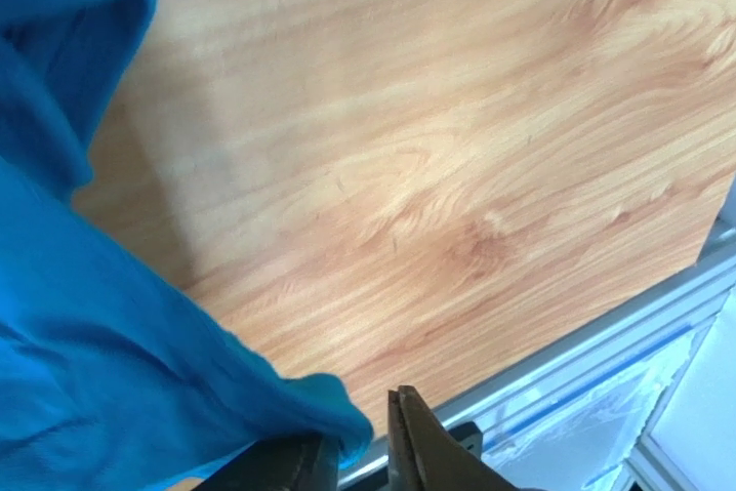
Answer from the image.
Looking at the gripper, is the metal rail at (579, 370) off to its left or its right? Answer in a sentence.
Relative to the gripper, the metal rail at (579, 370) is on the right.
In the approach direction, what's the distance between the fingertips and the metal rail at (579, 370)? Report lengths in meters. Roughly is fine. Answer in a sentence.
Along where the gripper points, the separation between its tips and the metal rail at (579, 370) is 0.16m.
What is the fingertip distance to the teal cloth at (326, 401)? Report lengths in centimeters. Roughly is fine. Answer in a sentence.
From the end effector fingertips to the teal cloth at (326, 401) it is 2cm.
